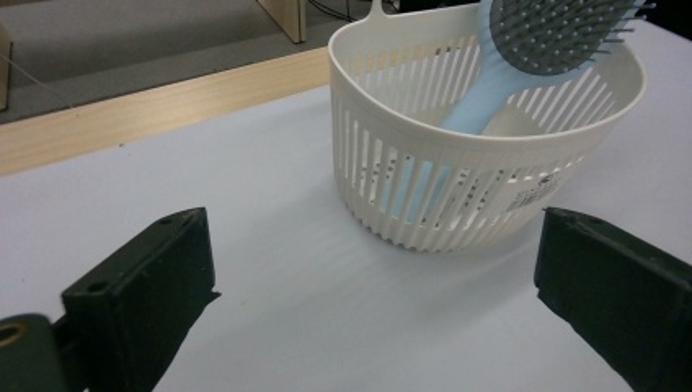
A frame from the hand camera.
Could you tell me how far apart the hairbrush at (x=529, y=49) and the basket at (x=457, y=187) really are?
About 89 mm.
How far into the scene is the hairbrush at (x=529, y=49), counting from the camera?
About 188 mm.
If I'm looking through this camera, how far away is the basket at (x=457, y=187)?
About 169 mm.
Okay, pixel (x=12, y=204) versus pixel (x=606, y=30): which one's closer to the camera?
Pixel (x=606, y=30).
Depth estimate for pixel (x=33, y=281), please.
About 199 mm.
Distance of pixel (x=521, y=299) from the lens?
About 207 mm.
